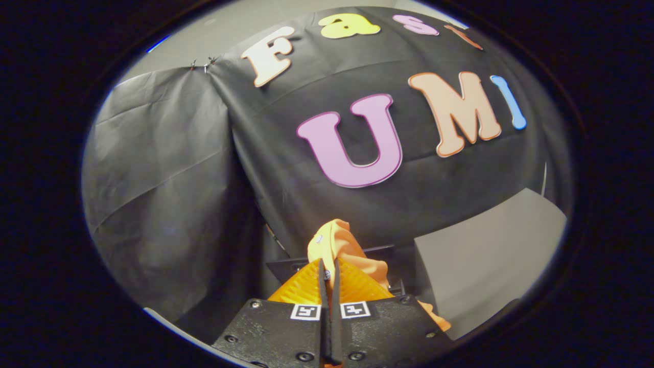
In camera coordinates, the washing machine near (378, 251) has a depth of 14 inches.
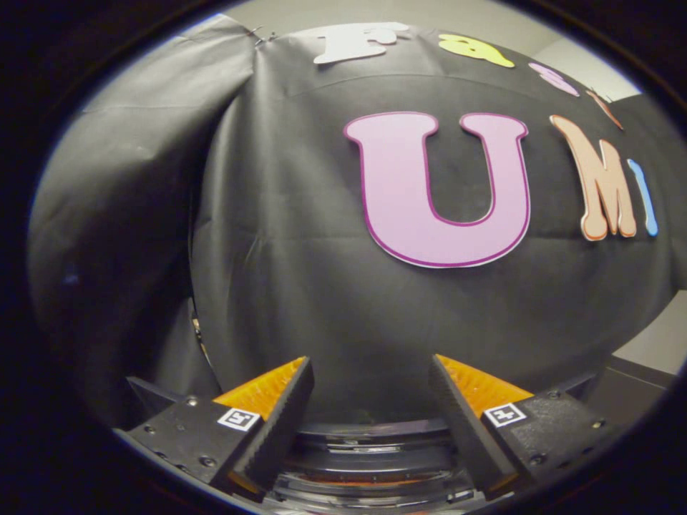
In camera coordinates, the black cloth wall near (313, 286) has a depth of 13 inches.
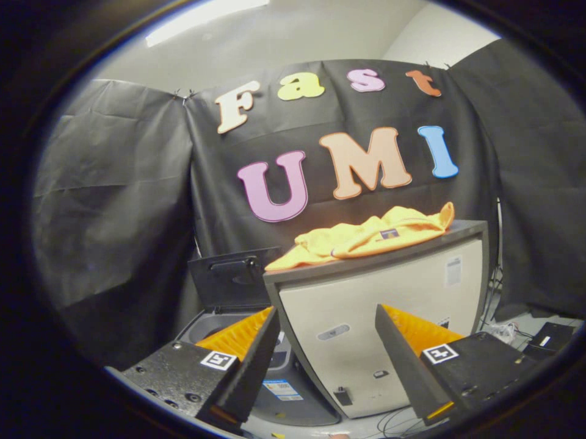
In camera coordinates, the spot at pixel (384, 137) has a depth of 27 inches.
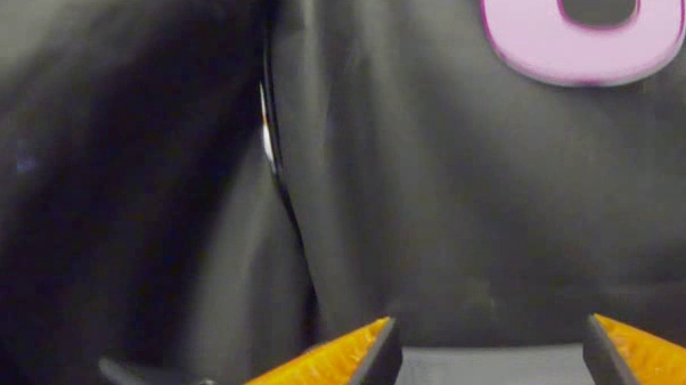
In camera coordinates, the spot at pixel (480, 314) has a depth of 18 inches.
